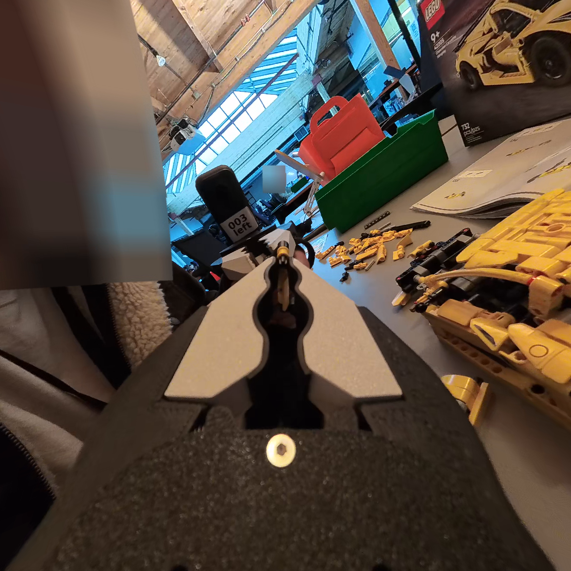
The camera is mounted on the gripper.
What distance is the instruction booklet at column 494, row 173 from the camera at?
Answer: 33.5 cm
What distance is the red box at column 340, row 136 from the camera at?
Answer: 98.0 cm
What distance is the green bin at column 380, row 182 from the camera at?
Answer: 52.6 cm
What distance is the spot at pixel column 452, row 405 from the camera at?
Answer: 6.2 cm
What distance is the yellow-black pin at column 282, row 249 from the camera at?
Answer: 14.4 cm
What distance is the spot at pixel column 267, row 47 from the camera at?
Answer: 415.8 cm
